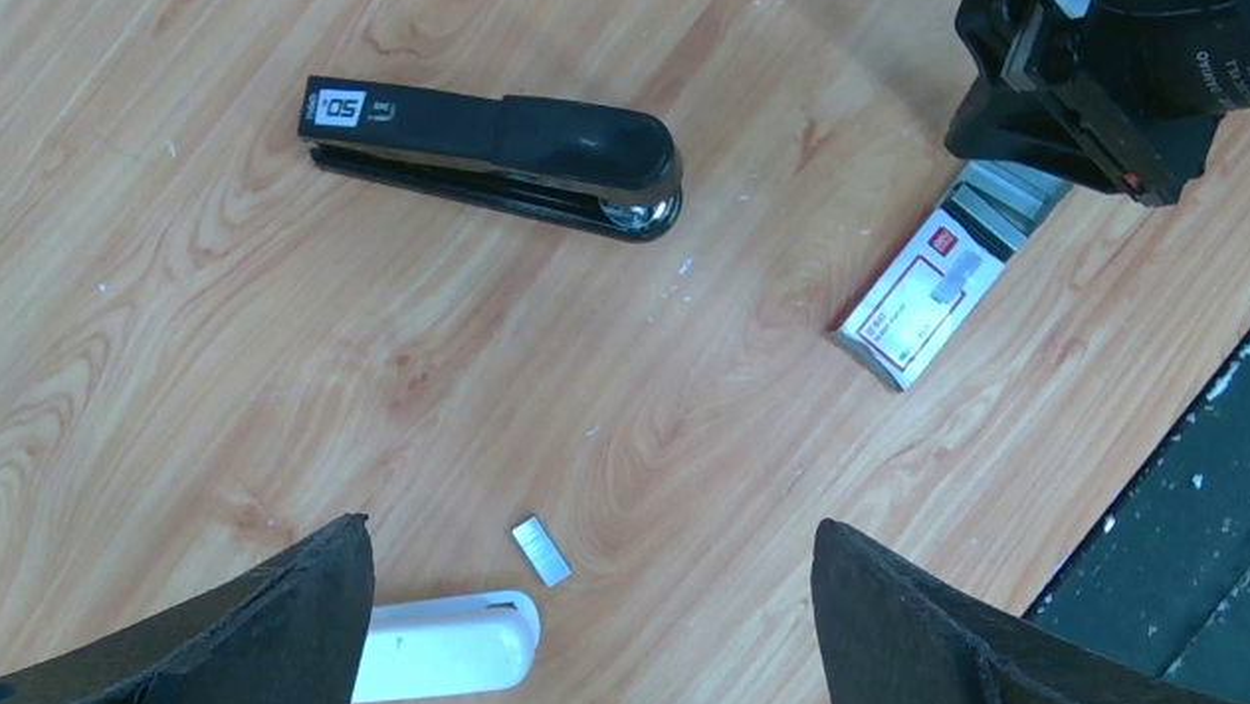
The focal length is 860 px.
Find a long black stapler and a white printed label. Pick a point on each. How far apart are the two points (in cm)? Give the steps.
Long black stapler: pixel (567, 163), depth: about 29.6 cm
White printed label: pixel (339, 100), depth: about 31.7 cm
Gap across the image: about 9.1 cm
Depth gap = 31.7 - 29.6 = 2.1 cm
Straight-line distance = sqrt(gap across the image^2 + depth gap^2) = sqrt(9.1^2 + 2.1^2) = 9.3 cm
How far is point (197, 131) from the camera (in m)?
0.353
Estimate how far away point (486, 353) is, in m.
0.361
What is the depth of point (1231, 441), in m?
0.374
